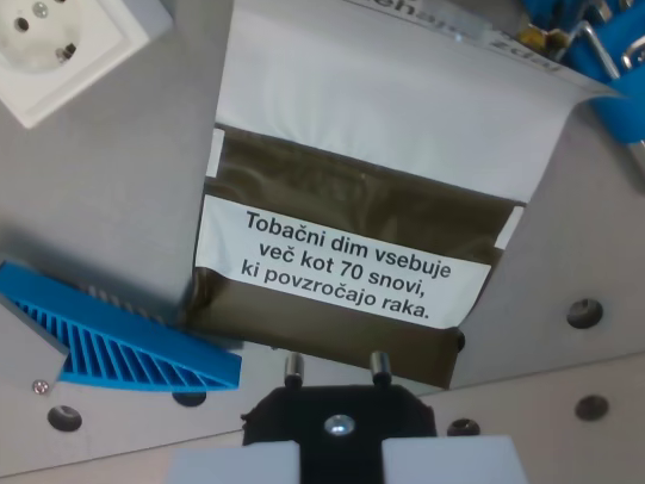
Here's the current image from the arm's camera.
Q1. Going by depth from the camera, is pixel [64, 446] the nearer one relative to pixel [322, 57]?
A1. no

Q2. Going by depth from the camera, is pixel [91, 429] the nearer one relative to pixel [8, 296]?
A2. no

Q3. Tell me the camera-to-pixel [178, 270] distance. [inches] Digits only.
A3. 14

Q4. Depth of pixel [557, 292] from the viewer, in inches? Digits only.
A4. 14

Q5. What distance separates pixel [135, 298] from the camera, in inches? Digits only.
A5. 14

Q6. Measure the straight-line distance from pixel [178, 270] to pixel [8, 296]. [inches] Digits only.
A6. 3

